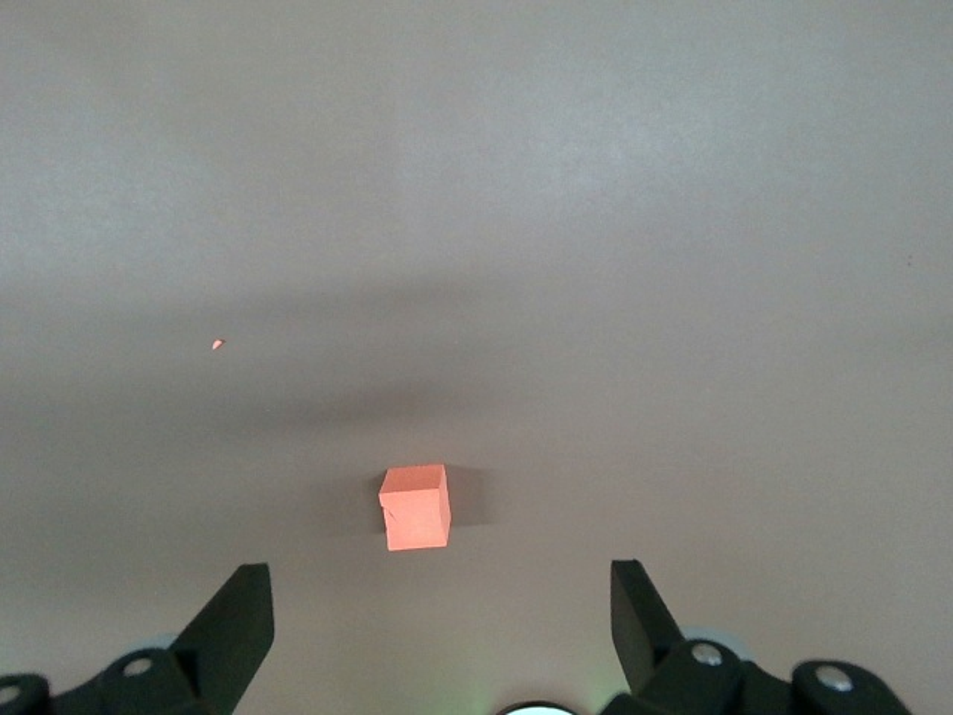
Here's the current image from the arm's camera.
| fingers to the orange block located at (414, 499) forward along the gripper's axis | 0.38 m |
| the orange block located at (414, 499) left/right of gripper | left |
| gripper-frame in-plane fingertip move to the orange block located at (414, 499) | left 0.05 m and down 0.12 m |
